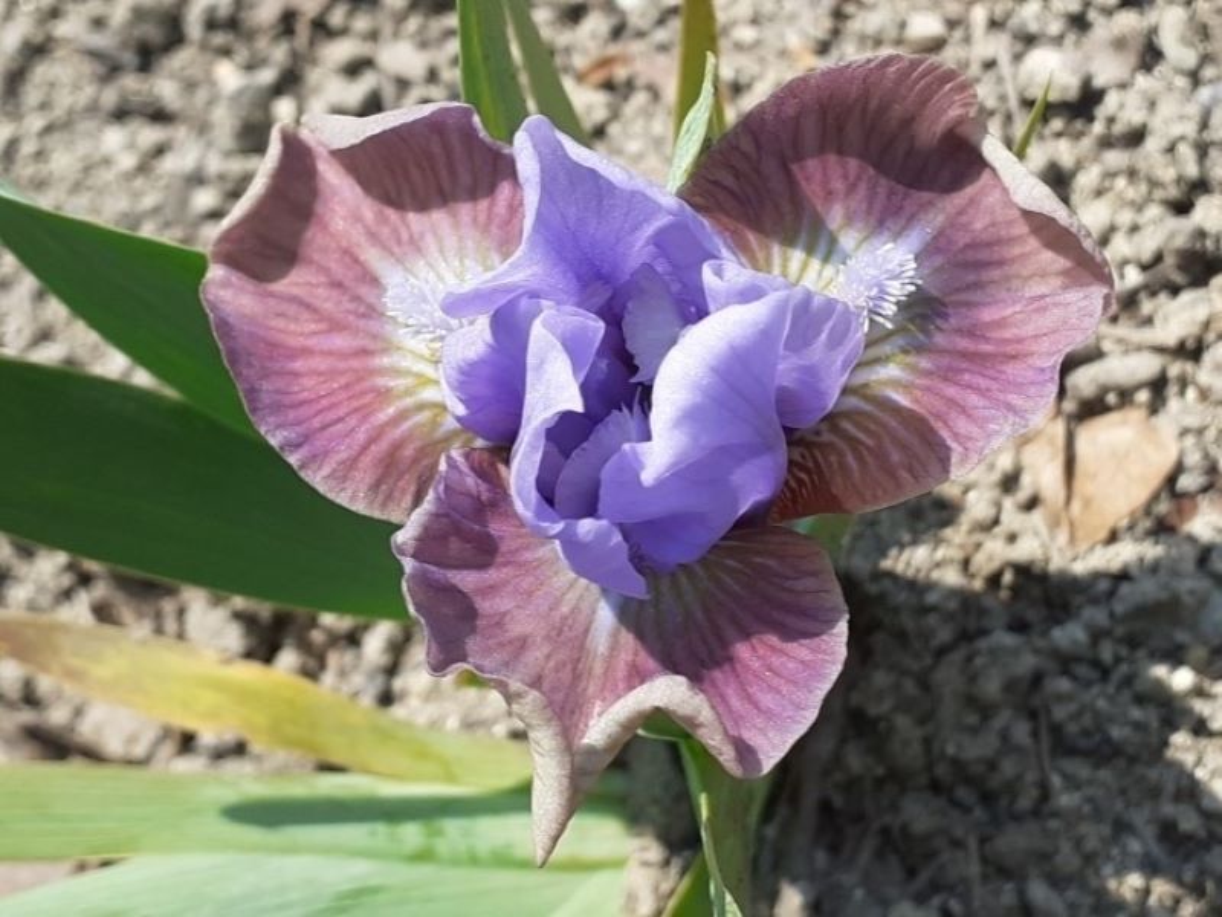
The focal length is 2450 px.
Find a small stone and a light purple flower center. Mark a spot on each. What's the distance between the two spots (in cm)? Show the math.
Small stone: pixel (1114, 375), depth ≈ 30.5 cm
Light purple flower center: pixel (643, 366), depth ≈ 22.4 cm
Offset in the image plane ≈ 6.0 cm
Depth offset = 30.5 - 22.4 = 8.1 cm
Straight-line distance = √(offset in the image plane² + depth offset²) = √(6.0² + 8.1²) = 10.1 cm
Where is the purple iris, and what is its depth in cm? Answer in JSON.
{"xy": [649, 379], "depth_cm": 22.4}
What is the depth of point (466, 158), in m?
0.236
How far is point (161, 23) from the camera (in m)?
0.386
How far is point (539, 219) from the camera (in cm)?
21.6
